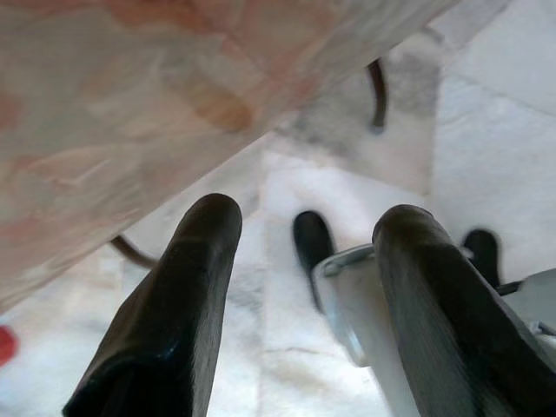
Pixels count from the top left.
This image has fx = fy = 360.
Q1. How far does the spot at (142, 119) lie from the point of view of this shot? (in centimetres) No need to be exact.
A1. 18 cm

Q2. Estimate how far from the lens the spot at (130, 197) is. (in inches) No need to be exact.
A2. 11 in

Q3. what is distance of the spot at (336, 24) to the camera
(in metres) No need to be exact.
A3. 0.23 m

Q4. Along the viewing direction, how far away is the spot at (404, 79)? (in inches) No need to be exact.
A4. 25 in

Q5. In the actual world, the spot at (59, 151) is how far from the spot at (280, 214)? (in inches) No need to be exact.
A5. 19 in

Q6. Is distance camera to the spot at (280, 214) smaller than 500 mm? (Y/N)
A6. N

